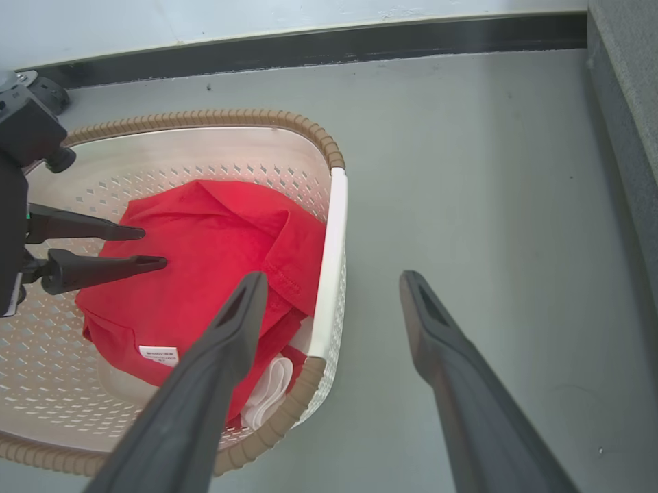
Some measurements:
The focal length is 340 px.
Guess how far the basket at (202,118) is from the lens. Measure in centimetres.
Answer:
26.8 centimetres
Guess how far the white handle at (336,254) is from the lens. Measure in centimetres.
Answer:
16.8 centimetres
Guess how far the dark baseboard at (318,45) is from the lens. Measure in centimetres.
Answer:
48.1 centimetres
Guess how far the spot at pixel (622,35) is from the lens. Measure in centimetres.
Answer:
24.2 centimetres
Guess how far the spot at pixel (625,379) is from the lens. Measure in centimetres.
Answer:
24.1 centimetres
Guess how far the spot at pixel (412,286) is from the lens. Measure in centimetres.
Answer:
9.9 centimetres
